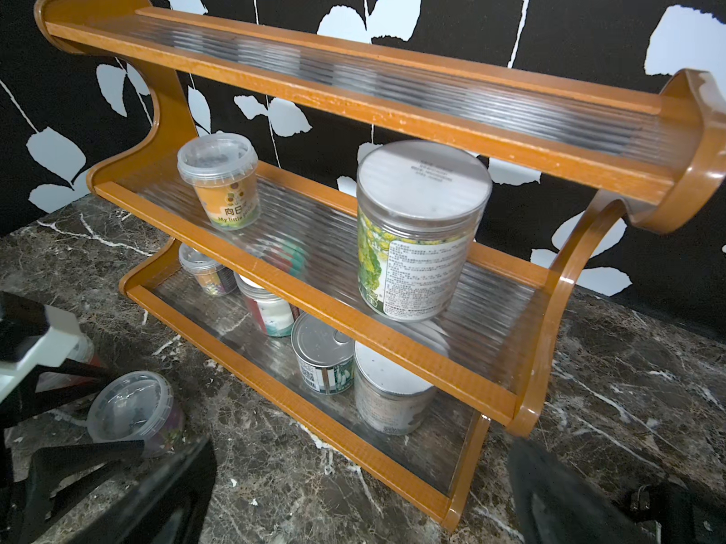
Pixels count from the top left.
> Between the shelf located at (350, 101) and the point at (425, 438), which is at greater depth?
That's the point at (425, 438).
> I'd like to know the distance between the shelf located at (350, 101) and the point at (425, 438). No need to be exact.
Somewhere around 313 millimeters.
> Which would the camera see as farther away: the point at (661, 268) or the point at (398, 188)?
The point at (661, 268) is further away.
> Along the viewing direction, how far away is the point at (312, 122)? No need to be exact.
586 millimeters or so.
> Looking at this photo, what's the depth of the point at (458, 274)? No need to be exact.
222 millimeters from the camera.
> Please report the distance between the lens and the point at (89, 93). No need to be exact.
About 611 millimeters from the camera.
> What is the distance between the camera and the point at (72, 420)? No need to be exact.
I'd say 335 millimeters.
